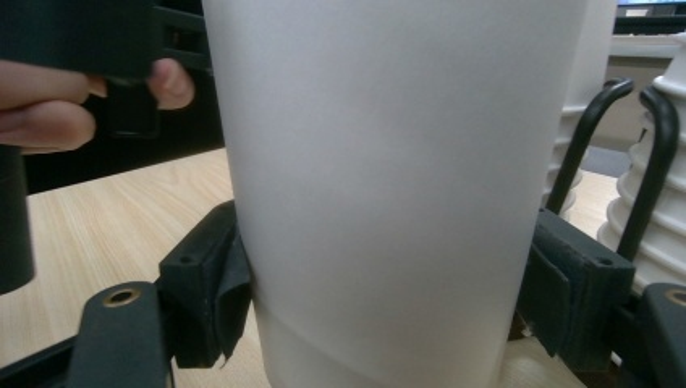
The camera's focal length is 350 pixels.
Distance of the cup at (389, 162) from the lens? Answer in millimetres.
The cup at (389, 162) lies at roughly 45 mm from the camera.
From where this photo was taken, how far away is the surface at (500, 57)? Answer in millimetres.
The surface at (500, 57) is at a depth of 41 mm.
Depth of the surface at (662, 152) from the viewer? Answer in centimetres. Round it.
The surface at (662, 152) is at a depth of 12 cm.
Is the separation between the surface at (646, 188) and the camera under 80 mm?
no
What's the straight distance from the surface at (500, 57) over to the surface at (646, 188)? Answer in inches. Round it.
Between the surface at (500, 57) and the surface at (646, 188), the distance is 5 in.
